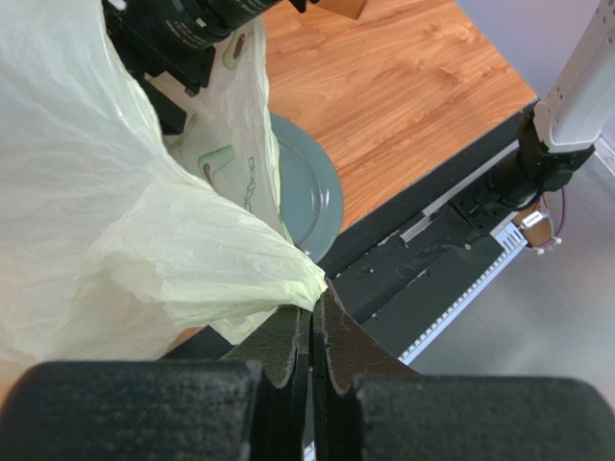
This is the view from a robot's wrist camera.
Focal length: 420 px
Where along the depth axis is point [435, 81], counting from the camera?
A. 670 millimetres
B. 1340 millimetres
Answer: A
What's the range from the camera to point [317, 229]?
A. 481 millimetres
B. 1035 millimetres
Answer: A
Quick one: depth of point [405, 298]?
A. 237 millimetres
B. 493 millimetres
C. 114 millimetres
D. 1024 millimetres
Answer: B
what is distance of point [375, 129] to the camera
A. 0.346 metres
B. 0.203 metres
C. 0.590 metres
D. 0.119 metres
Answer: C
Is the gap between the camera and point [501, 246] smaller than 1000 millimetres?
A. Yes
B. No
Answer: A
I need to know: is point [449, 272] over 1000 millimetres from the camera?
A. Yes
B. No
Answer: B
